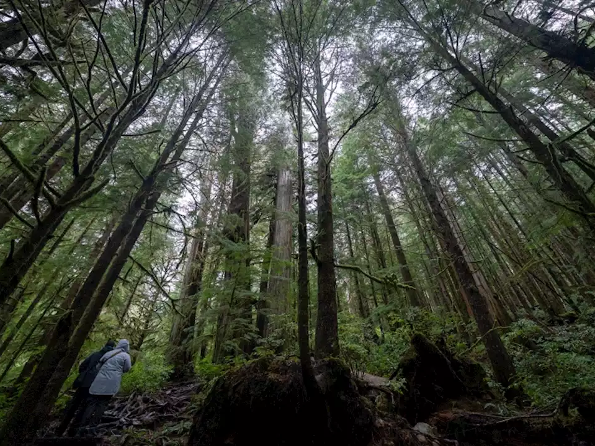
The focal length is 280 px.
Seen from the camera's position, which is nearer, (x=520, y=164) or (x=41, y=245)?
(x=41, y=245)

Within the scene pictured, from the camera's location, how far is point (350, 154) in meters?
10.5

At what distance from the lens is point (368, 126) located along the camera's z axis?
949 cm

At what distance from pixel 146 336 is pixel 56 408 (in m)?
5.00

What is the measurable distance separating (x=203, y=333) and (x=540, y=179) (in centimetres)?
1004

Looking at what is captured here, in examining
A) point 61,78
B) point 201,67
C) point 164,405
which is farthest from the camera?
point 201,67

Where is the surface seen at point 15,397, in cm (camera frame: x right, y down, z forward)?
(-574, 360, 635)

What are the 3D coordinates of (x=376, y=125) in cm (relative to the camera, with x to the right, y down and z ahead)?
(291, -349, 966)

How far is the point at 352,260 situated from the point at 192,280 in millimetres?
5729

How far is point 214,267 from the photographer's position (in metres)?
9.78

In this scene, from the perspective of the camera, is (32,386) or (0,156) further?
(0,156)

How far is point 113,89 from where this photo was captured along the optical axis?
79.4 inches

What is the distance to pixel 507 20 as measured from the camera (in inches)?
235

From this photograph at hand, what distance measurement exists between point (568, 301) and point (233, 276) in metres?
15.4

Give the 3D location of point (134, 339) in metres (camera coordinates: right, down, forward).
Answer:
(-5.79, 4.22, 10.68)

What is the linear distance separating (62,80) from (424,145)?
28.3 ft

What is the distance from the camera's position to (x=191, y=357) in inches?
335

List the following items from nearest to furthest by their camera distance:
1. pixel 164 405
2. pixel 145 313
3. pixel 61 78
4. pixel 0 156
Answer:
pixel 61 78
pixel 164 405
pixel 0 156
pixel 145 313

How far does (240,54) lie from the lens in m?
7.60

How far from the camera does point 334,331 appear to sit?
4103 mm

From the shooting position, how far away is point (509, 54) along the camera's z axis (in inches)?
185

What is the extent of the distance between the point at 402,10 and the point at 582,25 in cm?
876

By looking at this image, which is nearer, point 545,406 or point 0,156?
point 545,406
